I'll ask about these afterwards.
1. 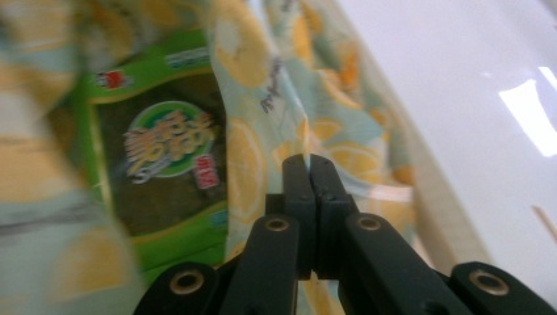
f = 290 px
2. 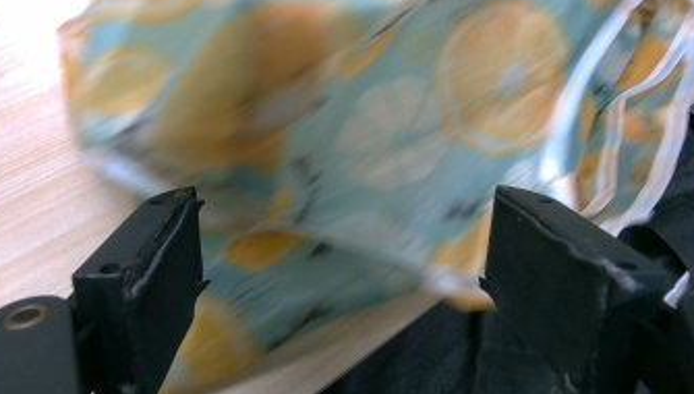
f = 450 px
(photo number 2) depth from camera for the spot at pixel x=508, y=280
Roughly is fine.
Roughly 93mm from the viewpoint.
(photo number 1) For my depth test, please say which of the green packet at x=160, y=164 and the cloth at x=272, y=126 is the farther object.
The green packet, I'd say.
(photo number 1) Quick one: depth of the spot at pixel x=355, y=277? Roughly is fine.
The camera is 66mm from the spot at pixel x=355, y=277.
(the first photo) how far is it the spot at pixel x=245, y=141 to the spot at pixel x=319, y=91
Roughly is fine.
62mm
